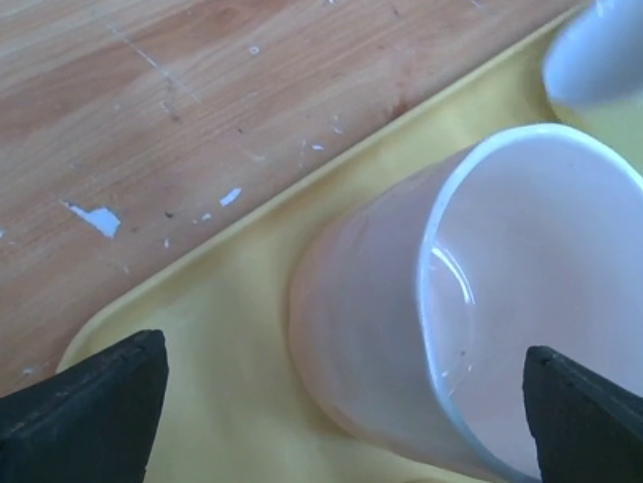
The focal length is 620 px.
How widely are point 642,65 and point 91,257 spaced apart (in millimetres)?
211

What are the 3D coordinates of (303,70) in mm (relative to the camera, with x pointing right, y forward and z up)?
(-6, 228, 62)

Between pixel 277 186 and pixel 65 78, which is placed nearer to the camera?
pixel 65 78

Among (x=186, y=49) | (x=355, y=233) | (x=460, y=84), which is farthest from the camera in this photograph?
(x=460, y=84)

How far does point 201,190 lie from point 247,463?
0.291 ft

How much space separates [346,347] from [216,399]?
2.28 inches

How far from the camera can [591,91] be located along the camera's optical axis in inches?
9.51

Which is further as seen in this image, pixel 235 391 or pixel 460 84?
pixel 460 84

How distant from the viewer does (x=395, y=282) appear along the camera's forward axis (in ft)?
0.44

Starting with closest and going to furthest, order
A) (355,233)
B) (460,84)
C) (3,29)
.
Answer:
(355,233) < (3,29) < (460,84)

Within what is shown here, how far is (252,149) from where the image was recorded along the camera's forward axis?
215mm

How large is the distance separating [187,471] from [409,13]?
19.1cm

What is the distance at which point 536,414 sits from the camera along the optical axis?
13.4cm

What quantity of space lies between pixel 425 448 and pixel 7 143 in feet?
0.48

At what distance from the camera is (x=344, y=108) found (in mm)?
232

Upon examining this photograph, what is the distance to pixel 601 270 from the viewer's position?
17.7 cm

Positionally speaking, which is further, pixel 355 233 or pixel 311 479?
pixel 311 479

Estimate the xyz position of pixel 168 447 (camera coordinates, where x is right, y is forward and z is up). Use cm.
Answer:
(-4.6, 18.4, -6.2)

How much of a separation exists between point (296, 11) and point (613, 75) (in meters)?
0.12

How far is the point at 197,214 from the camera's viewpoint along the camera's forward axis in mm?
203

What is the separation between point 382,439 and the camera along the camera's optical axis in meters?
0.17

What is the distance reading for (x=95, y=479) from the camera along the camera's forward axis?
108mm

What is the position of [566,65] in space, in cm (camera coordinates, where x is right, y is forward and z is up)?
(10.2, 25.7, 7.3)
